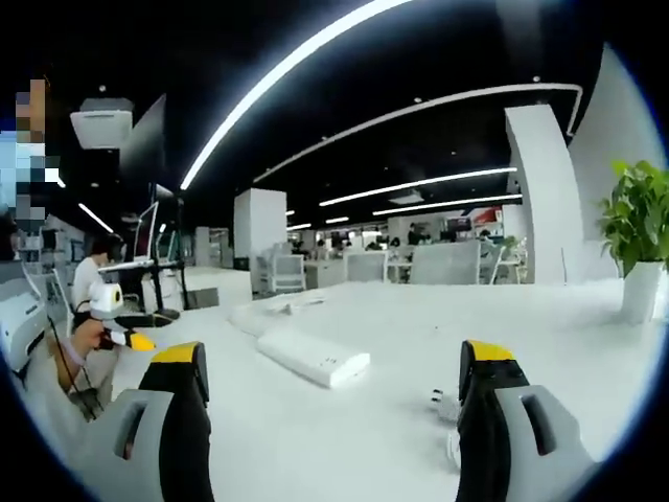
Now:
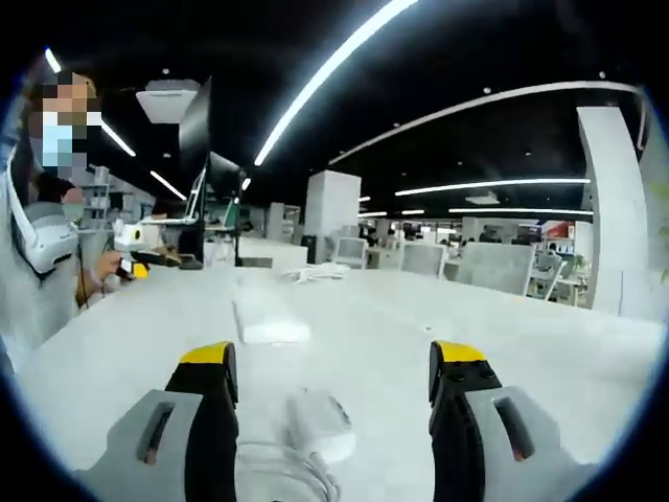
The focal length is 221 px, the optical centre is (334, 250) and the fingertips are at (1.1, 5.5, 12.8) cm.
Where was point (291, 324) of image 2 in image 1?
[353, 356]
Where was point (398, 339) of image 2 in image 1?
[421, 343]
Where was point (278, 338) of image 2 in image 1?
[352, 372]
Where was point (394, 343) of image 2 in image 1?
[422, 346]
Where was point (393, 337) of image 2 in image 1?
[417, 342]
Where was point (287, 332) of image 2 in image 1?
[358, 364]
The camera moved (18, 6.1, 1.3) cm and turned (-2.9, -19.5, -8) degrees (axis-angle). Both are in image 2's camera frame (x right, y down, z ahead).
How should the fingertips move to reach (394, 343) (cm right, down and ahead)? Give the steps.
Same point in image 1: (422, 346)
Lens distortion: too large to triangulate
Estimated depth: about 30.9 cm
Right of the camera: about 9.2 cm
Down from the camera: about 14.3 cm
From the fingertips = (right, down, depth) - fingertips = (9.2, 14.3, 30.9) - (1.1, 5.5, 12.8) = (8.1, 8.8, 18.1) cm
Is that point where the fingertips would close? no
